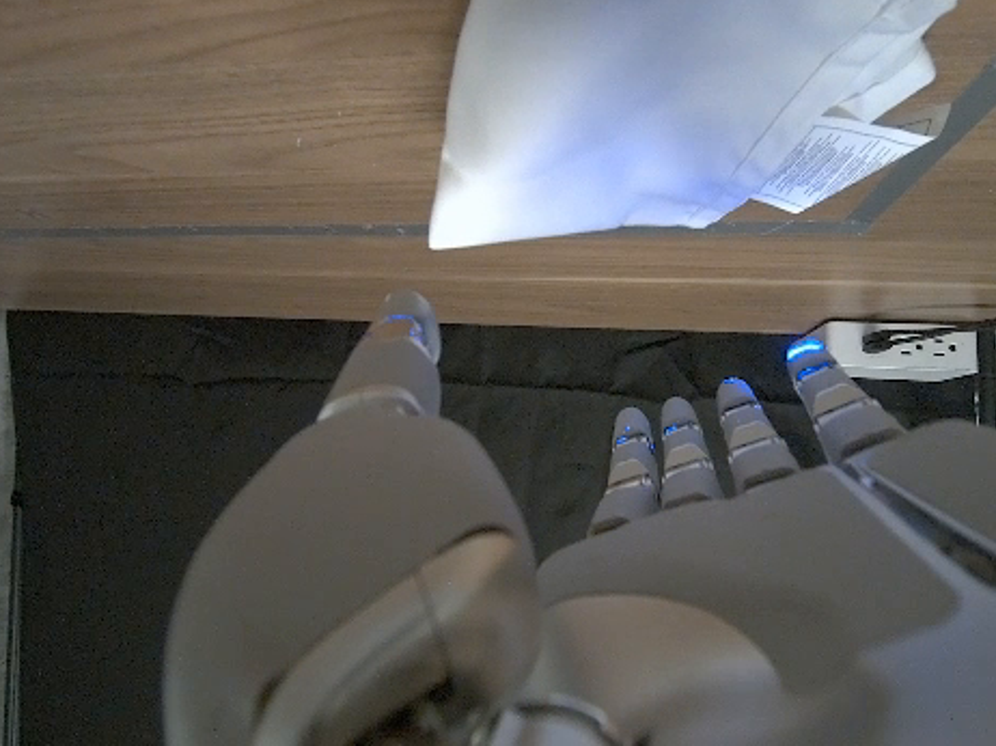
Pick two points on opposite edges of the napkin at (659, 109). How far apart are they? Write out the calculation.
Actual size ≈ 15.7 cm
Opposite edges: (447, 109), (891, 109)
Size in the image = 891 - 447 = 444 px
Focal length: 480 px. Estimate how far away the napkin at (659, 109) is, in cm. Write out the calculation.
Distance from the camera = focal length * actual size / size in the image = 480 * 15.7 / 444 = 17.0 cm
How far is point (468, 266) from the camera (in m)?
0.415
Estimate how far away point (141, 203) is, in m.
0.342
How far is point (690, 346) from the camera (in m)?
0.652
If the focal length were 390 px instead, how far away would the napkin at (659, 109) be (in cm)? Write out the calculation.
Distance from the camera = focal length * actual size / size in the image = 390 * 15.7 / 444 = 13.8 cm
